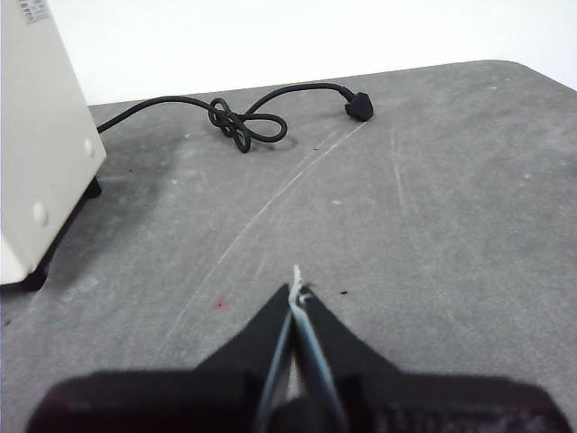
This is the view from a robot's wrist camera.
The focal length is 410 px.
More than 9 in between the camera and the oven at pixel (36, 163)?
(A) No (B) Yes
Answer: (B)
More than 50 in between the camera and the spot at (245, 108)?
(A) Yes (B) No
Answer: (B)
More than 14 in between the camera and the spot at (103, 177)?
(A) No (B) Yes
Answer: (B)
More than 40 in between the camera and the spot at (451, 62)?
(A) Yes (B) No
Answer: (B)
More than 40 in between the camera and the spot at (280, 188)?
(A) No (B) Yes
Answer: (A)
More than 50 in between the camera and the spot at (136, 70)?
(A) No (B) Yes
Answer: (A)
